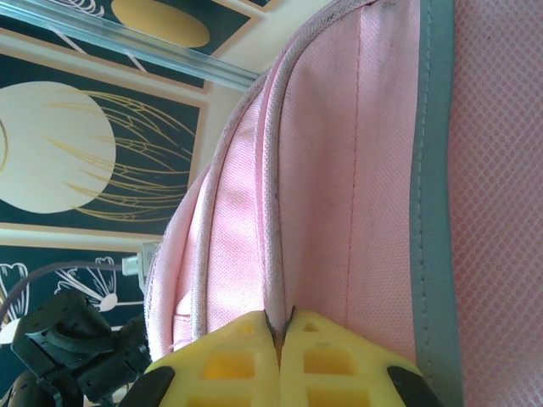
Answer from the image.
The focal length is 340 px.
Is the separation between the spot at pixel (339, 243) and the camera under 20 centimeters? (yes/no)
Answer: Yes.
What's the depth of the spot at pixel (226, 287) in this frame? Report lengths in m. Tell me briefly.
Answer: Relative to the camera, the spot at pixel (226, 287) sits at a depth of 0.107 meters.
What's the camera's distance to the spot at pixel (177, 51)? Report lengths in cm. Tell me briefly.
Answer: In this image, the depth of the spot at pixel (177, 51) is roughly 71.4 centimeters.
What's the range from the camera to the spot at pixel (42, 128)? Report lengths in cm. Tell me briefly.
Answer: The spot at pixel (42, 128) sits 64.1 centimeters from the camera.
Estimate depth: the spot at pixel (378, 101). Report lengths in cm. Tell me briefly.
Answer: Looking through the camera, the spot at pixel (378, 101) is about 10.1 centimeters away.
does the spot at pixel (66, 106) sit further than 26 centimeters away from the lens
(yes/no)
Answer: Yes.
